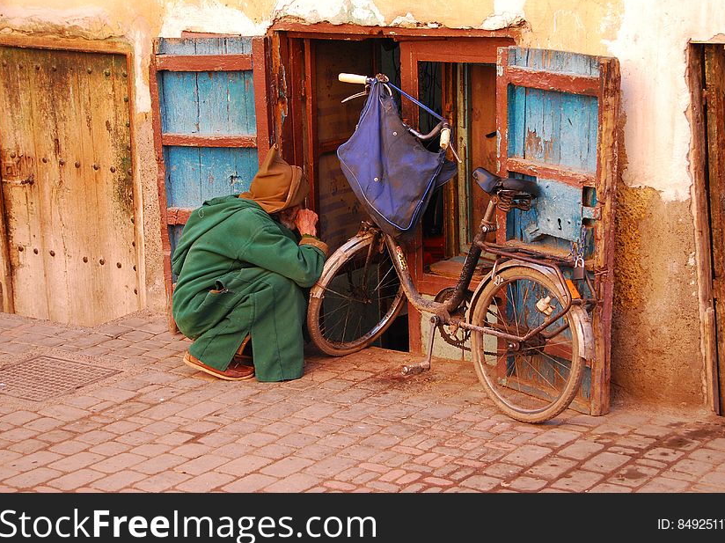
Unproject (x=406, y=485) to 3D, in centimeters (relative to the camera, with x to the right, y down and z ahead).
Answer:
(21, 103, 537)

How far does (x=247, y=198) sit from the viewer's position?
278 inches

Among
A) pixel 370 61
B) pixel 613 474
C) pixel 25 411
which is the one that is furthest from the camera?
pixel 370 61

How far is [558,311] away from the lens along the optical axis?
20.3 feet

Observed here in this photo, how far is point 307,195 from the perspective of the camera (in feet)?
24.4

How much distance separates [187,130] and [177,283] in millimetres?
1156

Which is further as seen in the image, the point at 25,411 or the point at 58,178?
the point at 58,178

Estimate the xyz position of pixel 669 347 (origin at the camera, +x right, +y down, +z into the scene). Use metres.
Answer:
(1.72, 0.42, 6.22)

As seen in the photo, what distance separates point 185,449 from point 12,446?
95 cm

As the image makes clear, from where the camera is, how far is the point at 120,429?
20.4ft

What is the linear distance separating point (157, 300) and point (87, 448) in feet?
8.96

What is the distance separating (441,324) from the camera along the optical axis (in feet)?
22.3

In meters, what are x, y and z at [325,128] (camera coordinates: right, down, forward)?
(-0.26, -1.02, 7.86)

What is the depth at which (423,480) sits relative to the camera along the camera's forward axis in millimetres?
5408

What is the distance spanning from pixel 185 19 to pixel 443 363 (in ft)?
9.93

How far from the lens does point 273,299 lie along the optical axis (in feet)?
22.4

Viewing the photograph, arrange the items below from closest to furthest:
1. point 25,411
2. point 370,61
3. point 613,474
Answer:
1. point 613,474
2. point 25,411
3. point 370,61

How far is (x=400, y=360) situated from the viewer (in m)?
7.35

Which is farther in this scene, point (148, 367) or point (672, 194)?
point (148, 367)

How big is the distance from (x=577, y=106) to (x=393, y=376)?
6.94ft

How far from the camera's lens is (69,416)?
253 inches

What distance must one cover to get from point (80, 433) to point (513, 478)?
2414mm
